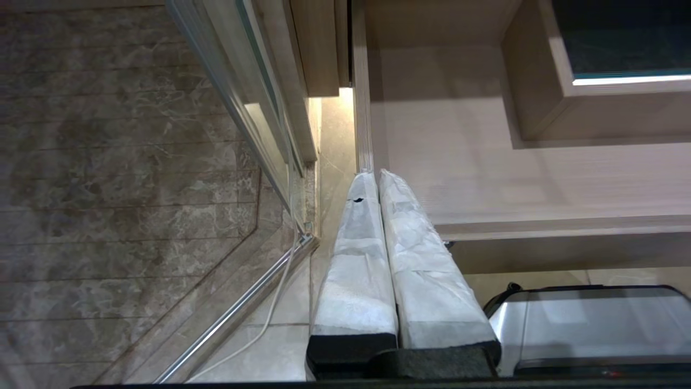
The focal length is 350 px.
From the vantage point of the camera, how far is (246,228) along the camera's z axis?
1.657 ft

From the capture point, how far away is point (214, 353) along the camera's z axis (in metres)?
0.45

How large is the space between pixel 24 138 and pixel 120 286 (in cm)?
29.3

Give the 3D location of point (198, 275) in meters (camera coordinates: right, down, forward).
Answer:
(-0.195, 0.097, 0.481)

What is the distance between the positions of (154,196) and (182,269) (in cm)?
12.1

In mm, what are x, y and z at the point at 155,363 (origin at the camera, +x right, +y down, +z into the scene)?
(-233, 199, 442)

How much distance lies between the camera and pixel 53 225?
1.636 feet

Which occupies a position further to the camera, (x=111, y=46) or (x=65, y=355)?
(x=111, y=46)

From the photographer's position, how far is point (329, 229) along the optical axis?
0.52 meters

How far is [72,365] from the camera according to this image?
0.44 m

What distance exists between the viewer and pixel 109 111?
0.56 meters

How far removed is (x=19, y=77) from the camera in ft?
1.91

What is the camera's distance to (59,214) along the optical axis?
0.50 metres

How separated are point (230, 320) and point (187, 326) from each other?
56 mm

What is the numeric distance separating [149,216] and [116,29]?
36.8cm

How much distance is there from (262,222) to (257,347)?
6.49 inches

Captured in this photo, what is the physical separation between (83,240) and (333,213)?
35.0cm

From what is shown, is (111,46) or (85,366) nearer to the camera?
(85,366)

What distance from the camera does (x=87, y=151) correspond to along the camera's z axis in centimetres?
54.0

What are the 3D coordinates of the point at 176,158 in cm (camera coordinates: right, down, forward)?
(-25.5, -7.0, 54.1)
